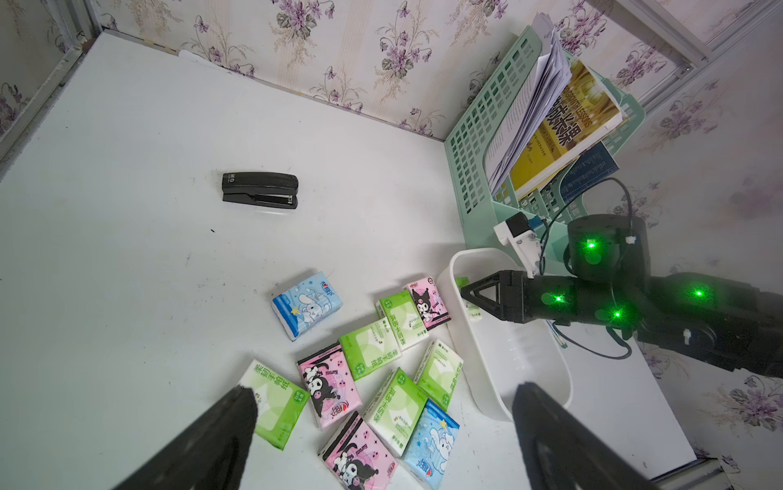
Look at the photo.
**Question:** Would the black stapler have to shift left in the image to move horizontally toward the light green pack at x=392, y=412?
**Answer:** no

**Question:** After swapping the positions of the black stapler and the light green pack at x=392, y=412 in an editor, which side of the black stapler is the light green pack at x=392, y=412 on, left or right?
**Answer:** left

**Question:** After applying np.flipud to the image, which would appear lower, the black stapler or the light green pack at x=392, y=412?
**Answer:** the black stapler

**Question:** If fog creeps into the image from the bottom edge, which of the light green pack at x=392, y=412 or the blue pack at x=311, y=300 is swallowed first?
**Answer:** the light green pack

